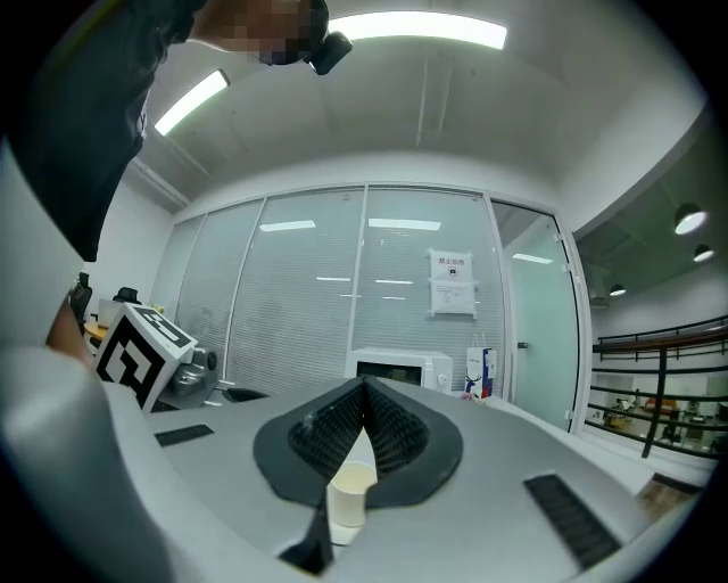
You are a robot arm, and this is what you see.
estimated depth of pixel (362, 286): 3.9 ft
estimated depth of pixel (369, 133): 5.3 ft
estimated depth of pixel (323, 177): 5.0 ft
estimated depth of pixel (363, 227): 4.3 ft
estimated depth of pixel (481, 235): 3.8 ft
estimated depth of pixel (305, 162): 5.3 ft
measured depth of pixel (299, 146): 5.6 ft
